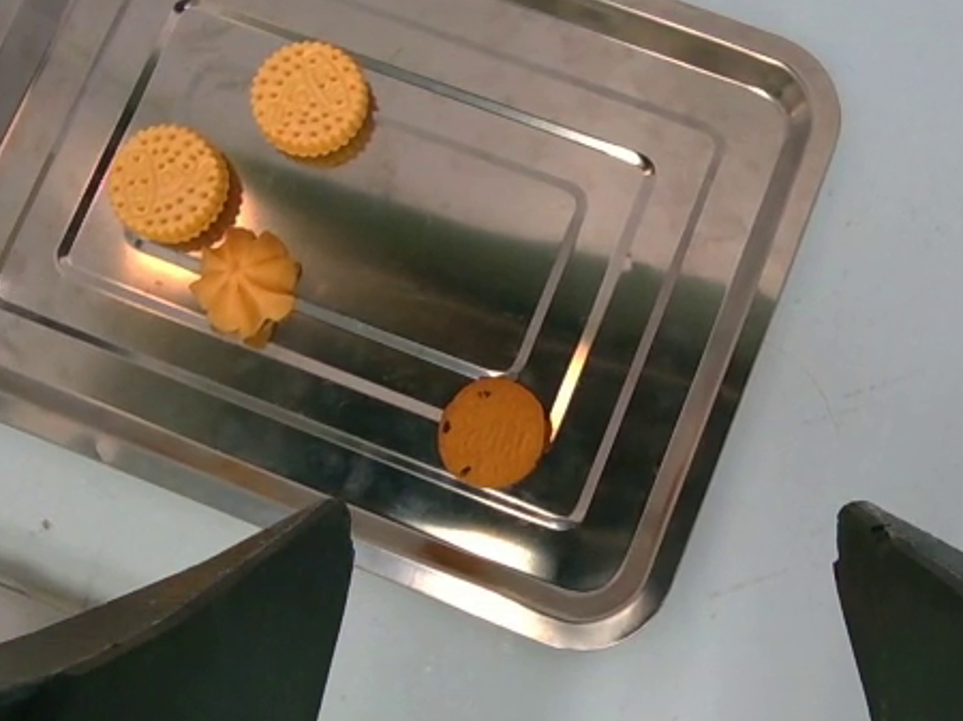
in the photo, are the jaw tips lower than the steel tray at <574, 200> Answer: Yes.
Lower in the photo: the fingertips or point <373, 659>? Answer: In the photo, point <373, 659> appears lower than the fingertips.
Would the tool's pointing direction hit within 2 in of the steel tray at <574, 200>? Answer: no
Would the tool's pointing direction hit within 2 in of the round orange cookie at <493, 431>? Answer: no
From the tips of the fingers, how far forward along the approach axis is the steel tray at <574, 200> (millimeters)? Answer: Something like 206 mm.
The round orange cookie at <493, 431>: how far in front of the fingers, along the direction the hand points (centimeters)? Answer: 12.2 cm more.
